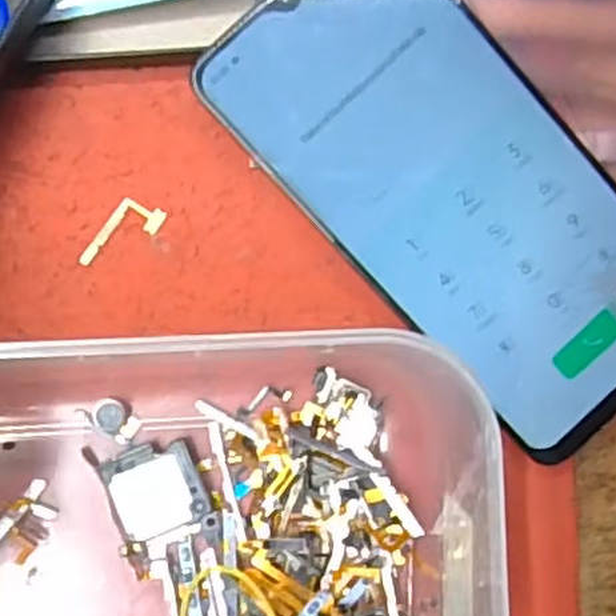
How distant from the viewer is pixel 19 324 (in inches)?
9.31

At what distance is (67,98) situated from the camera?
0.779ft

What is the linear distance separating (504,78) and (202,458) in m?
0.137

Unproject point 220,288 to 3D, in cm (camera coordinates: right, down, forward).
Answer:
(-2.5, -0.6, 24.1)

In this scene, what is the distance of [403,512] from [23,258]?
130mm

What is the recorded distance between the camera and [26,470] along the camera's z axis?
23.4cm

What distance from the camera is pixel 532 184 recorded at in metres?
0.226

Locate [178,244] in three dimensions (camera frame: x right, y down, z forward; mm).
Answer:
(-38, -18, 241)

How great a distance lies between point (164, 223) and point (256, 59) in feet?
0.177

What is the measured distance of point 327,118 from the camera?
223 millimetres

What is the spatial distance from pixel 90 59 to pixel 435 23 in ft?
0.321

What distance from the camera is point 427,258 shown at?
0.229 metres

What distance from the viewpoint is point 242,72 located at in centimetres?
22.0

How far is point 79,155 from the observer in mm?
238

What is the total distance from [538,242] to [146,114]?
11.9 centimetres

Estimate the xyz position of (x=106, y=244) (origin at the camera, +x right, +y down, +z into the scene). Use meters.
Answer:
(-0.058, -0.018, 0.239)

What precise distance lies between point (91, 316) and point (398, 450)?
0.097 metres

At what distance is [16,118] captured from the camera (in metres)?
0.236
